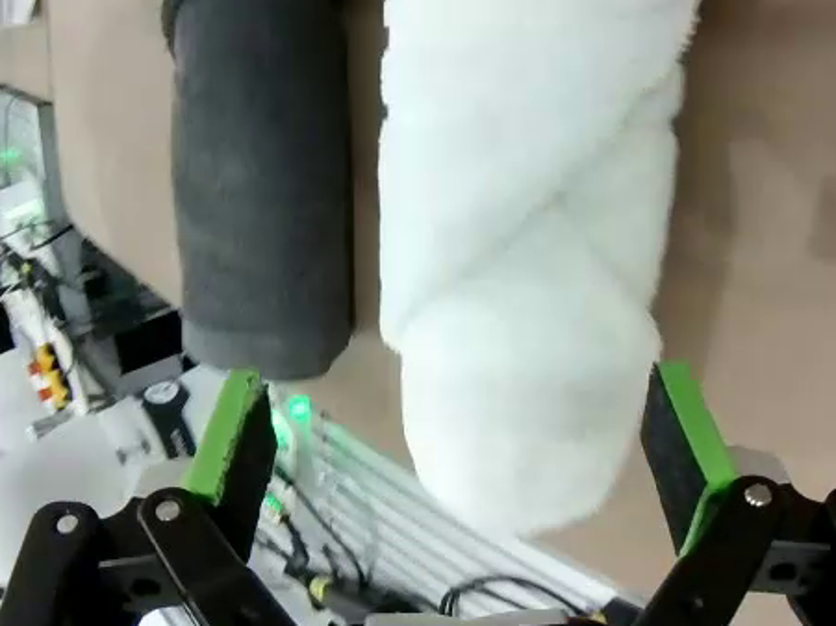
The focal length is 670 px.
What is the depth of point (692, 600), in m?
0.074
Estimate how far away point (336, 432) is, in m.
0.667
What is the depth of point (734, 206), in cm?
19.6
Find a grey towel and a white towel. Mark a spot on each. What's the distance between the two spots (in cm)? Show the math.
Grey towel: pixel (260, 147), depth ≈ 26.6 cm
White towel: pixel (551, 128), depth ≈ 15.9 cm
Difference in the image plane ≈ 10.6 cm
Depth difference = 26.6 - 15.9 = 10.7 cm
Total distance = sqrt(difference in the image plane^2 + depth difference^2) = sqrt(10.6^2 + 10.7^2) = 15.1 cm
